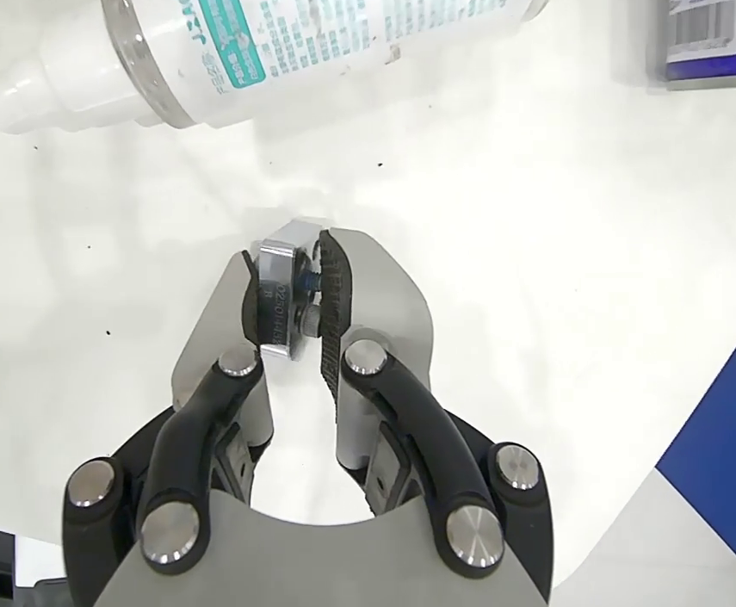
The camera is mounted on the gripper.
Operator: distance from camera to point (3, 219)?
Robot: Approx. 0.122 m.
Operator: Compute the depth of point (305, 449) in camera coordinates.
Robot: Approx. 0.171 m.
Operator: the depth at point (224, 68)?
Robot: Approx. 0.081 m.
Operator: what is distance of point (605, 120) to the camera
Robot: Approx. 0.128 m.
